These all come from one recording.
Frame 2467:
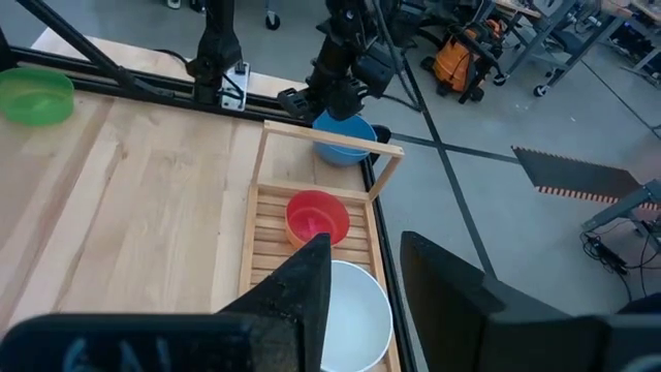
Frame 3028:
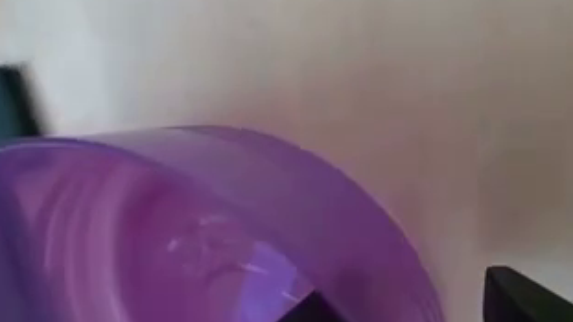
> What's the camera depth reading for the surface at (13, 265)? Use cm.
15.6 cm
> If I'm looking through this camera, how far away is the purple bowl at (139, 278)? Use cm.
16.5 cm
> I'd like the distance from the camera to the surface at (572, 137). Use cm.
10.5 cm
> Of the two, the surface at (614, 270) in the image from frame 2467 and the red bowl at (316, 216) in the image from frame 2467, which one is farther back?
the surface at (614, 270) in the image from frame 2467
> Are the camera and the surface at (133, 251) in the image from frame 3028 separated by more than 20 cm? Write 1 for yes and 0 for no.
0
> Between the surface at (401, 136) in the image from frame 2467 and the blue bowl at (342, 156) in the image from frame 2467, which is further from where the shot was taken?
the surface at (401, 136) in the image from frame 2467
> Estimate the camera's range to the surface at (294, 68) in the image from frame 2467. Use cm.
247.4 cm
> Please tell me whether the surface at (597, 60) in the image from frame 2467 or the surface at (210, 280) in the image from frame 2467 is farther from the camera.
the surface at (597, 60) in the image from frame 2467
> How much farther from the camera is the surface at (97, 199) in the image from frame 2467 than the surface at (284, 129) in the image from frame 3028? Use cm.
40.4 cm
